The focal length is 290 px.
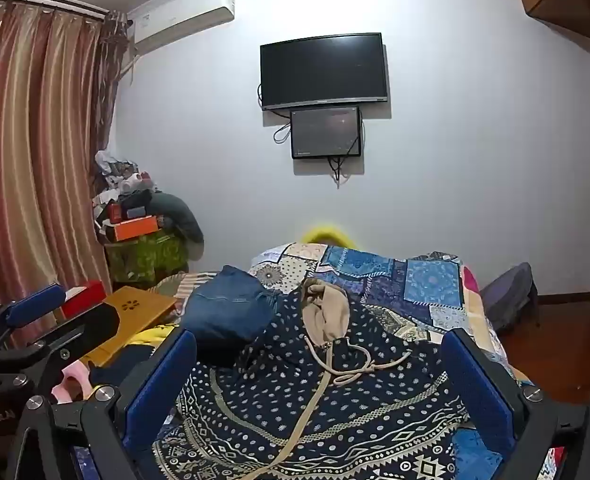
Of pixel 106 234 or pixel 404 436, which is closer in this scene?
pixel 404 436

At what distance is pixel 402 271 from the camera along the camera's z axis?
36.25 inches

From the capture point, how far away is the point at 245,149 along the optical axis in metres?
1.775

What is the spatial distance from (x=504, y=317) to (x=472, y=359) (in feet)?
5.400

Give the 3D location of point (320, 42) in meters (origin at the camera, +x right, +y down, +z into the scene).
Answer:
(0.129, -1.154, 1.421)

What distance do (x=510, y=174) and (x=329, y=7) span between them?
5.041ft

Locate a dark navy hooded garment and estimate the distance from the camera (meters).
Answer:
[320, 419], 0.352 meters

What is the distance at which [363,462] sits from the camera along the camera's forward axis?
236 millimetres

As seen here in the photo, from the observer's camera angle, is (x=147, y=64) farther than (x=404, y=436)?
Yes

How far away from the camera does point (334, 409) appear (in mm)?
367

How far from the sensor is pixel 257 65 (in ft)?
5.301

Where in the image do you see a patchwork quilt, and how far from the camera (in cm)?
(400, 282), 89.1 cm

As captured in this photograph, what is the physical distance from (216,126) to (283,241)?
888 mm

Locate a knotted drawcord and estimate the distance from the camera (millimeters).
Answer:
(370, 368), 448 millimeters

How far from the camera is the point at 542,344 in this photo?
3.682ft

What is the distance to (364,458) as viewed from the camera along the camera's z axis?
24.1cm

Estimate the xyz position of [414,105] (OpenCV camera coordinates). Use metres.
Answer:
(0.675, -0.781, 1.453)

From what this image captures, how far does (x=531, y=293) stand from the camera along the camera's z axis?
1277 millimetres

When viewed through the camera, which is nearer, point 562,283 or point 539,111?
point 539,111

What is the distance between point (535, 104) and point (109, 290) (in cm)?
310.1
